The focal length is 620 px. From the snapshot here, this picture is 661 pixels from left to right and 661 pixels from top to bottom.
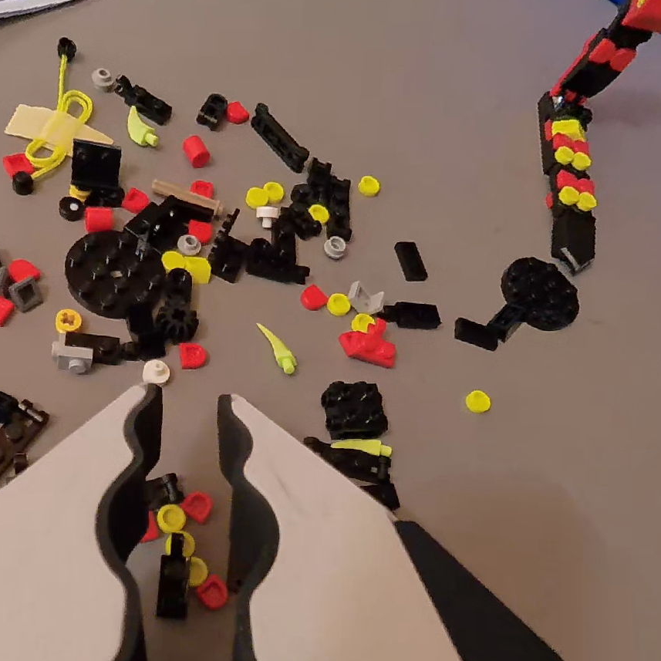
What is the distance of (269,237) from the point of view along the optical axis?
23.4 cm

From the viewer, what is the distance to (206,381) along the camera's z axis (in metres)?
0.190

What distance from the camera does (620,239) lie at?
1.037ft

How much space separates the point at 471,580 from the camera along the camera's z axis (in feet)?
0.279

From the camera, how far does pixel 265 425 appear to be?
0.118 meters

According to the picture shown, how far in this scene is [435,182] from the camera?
0.944 ft

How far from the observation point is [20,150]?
0.684ft

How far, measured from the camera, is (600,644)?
19.7 cm

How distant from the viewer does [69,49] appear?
236 millimetres
